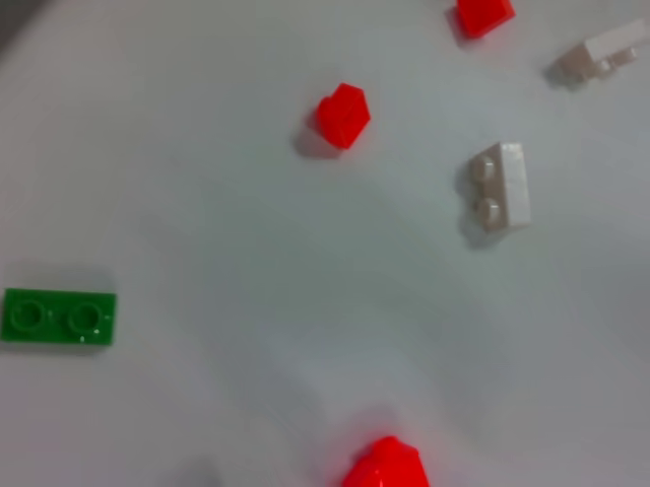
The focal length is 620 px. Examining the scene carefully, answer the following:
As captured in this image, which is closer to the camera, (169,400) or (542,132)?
(169,400)

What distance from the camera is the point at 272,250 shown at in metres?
0.208

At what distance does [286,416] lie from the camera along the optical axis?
0.662 feet

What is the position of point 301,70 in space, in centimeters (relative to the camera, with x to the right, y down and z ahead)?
(-0.6, -6.3, 22.0)

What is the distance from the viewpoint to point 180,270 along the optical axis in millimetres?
200

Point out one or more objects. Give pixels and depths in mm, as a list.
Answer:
- bright red block [385,466]: 198 mm

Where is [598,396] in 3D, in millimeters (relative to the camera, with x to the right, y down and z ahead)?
(103, 55, 230)

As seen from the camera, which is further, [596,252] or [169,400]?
[596,252]

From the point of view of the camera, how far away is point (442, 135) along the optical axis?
9.07 inches

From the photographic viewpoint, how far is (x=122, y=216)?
198 mm

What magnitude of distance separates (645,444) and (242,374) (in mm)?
153

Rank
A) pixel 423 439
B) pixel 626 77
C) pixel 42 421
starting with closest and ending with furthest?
pixel 42 421 → pixel 423 439 → pixel 626 77

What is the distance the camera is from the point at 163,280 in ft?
0.651

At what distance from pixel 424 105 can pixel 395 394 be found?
4.16 inches

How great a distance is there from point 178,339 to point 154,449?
0.111ft

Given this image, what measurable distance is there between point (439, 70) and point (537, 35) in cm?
4.6

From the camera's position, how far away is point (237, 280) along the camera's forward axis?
20.4 centimetres

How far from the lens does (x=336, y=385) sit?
0.207 m
